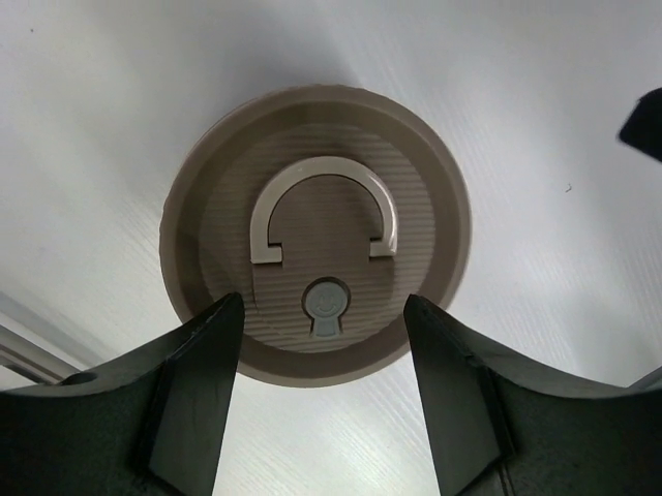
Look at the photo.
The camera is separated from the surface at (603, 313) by 28 centimeters.
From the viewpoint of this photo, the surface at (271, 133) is 13 centimeters away.
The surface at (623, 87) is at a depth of 22 centimeters.
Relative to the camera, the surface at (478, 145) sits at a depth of 22 centimeters.
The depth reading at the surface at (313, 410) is 26 centimeters.
